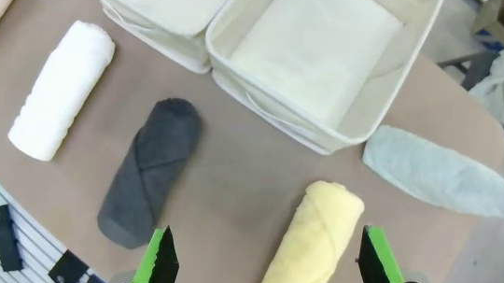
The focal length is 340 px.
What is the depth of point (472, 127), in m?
0.523
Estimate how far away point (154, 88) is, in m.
0.493
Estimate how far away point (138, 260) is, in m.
0.473
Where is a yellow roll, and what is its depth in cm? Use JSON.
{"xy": [308, 258], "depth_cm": 41.7}
